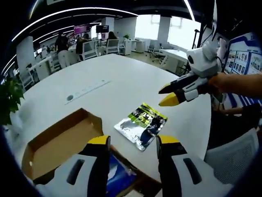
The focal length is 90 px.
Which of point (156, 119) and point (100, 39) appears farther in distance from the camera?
point (100, 39)

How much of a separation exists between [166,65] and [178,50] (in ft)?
2.525

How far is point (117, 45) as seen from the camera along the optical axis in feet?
8.841

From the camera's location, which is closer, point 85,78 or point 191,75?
point 191,75

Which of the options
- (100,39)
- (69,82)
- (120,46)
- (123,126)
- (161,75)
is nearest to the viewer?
(123,126)

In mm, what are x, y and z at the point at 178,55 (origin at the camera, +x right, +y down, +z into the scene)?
(1013, -937, 1610)

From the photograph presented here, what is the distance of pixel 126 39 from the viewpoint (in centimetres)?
341.2

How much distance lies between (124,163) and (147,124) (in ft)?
0.535

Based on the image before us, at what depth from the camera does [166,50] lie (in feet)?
6.290

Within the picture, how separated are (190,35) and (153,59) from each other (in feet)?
8.378

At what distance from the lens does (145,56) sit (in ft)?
12.519

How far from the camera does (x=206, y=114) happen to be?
0.323m

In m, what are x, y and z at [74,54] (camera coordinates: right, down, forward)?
(-1.892, -1.369, 2.017)

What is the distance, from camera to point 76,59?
7.130 feet

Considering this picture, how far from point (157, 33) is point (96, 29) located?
10.739 ft

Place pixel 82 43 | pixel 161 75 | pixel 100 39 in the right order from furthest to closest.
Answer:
pixel 100 39 > pixel 82 43 > pixel 161 75

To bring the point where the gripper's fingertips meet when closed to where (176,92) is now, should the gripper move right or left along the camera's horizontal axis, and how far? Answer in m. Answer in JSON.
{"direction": "right", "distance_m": 0.097}

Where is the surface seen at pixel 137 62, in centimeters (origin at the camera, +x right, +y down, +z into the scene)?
(3.6, -32.5, 76.4)

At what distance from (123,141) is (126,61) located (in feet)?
2.380

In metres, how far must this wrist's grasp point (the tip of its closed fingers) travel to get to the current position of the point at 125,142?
0.135

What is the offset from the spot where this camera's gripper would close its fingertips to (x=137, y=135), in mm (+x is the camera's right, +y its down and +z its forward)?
(14, 65, 123)

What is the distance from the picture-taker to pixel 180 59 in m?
1.613

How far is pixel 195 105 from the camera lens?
1.219ft

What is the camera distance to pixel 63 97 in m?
0.341

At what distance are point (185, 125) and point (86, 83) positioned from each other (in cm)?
53.6

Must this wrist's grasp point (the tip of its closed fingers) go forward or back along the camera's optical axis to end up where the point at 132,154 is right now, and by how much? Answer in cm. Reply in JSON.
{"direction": "forward", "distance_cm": 7.9}

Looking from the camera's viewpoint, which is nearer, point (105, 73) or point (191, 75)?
point (191, 75)
